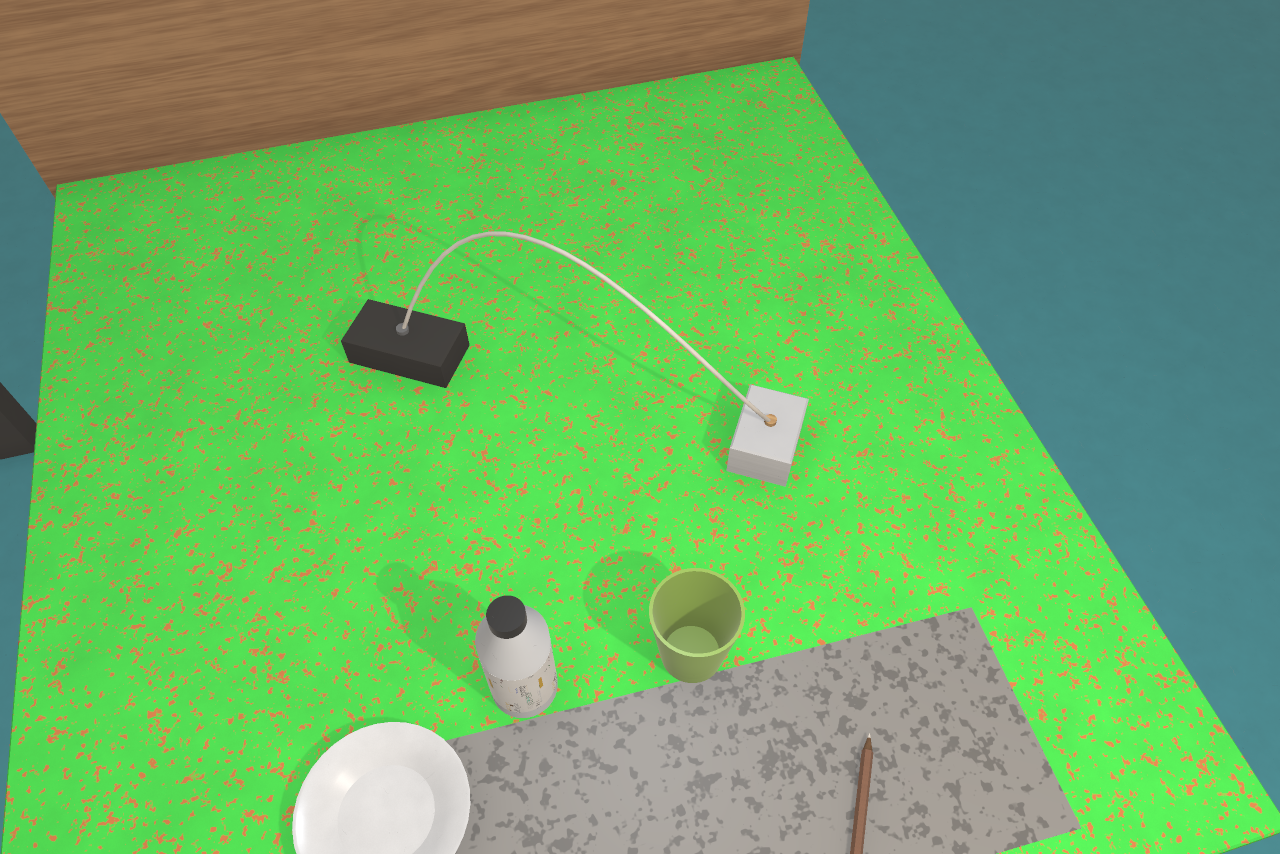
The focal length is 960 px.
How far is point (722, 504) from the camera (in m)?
0.962
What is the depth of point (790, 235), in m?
1.183
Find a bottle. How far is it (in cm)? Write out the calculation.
Pixel: (517, 657)
Edges: (482, 665), (551, 647)
Size in pixels = √((551 - 482)² + (665 - 647)²) = 71 px
True size ≈ 5.5 cm
Distance from the camera = focal length × true size / size in pixels = 960 × 5.5 / 71 = 74.4 cm
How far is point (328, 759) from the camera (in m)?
0.797
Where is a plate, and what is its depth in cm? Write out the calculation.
Pixel: (384, 795)
Edges: (301, 788), (469, 788)
Size in pixels = 469 - 301 = 168 px
True size ≈ 13.7 cm
Distance from the camera = focal length × true size / size in pixels = 960 × 13.7 / 168 = 78.3 cm
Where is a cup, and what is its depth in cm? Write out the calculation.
Pixel: (695, 622)
Edges: (684, 569), (714, 673)
Size in pixels = √((714 - 684)² + (673 - 569)²) = 108 px
True size ≈ 9.1 cm
Distance from the camera = focal length × true size / size in pixels = 960 × 9.1 / 108 = 80.9 cm
